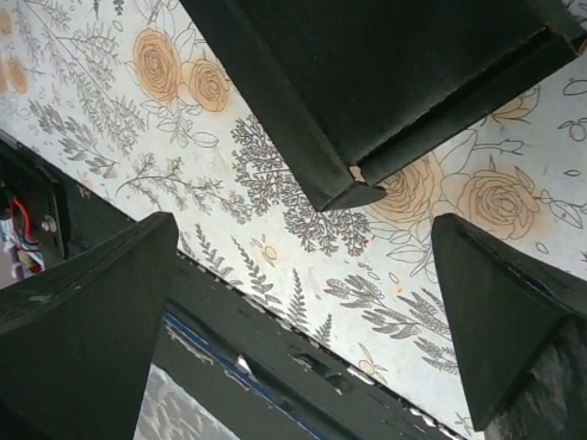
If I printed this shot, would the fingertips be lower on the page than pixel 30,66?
Yes.
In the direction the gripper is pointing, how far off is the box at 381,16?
It's 2 inches.
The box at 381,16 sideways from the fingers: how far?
Approximately 1 inch right.
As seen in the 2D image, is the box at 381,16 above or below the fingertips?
In the 2D image, the box at 381,16 is above the fingertips.
